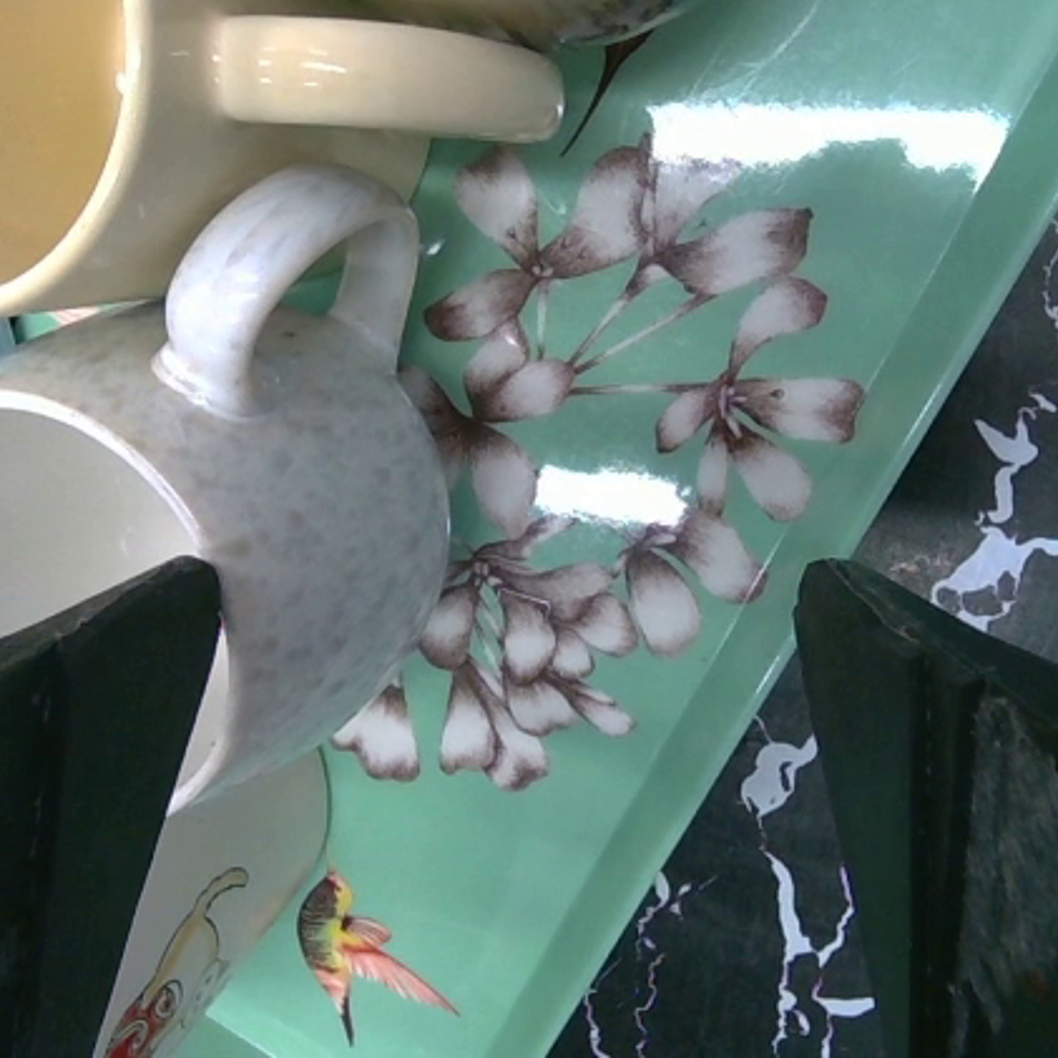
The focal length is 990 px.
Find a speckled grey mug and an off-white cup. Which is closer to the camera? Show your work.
Speckled grey mug: pixel (242, 436), depth ≈ 15.8 cm
Off-white cup: pixel (31, 59), depth ≈ 19.7 cm
Compare the depths: 15.8 < 19.7
Closer to the camera: speckled grey mug
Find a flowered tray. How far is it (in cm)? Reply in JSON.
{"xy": [704, 310], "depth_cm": 20.8}
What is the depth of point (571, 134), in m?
0.206
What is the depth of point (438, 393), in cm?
22.9
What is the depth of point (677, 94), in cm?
19.9
